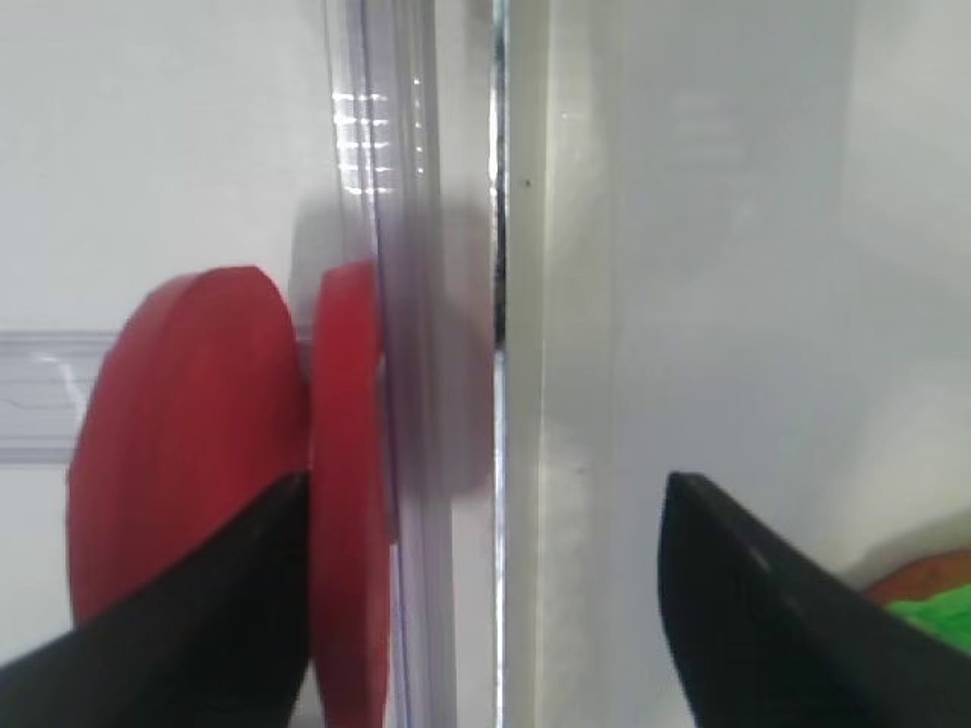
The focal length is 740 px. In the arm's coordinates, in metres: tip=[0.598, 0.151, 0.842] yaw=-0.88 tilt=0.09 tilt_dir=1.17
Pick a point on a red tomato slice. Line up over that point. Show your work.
Red tomato slice: at (197, 420)
Where the gripper would land: (500, 377)
Error right in the image ≈ -0.047 m
Error up in the image ≈ 0.014 m (as if seen from straight overhead; perspective puts the point's pixel below the landing spot)
Image right, in the arm's axes = (cos(yaw), sin(yaw)) = (cos(-0.88), sin(-0.88)) = (0.637, -0.771)
Image up, in the arm's axes = (-sin(yaw), cos(yaw)) = (0.771, 0.637)
Move = error right * image right + error up * image up = -0.047 * (0.637, -0.771) + 0.014 * (0.771, 0.637) = (-0.019, 0.045) m
Goal = tip + move = (0.598, 0.151) + (-0.019, 0.045) = (0.579, 0.196) m
Length of the move = sqrt((-0.019)^2 + 0.045^2) = 0.049 m
Lined up before the move (within 0.02 m)? 0.049 >= 0.02, so no
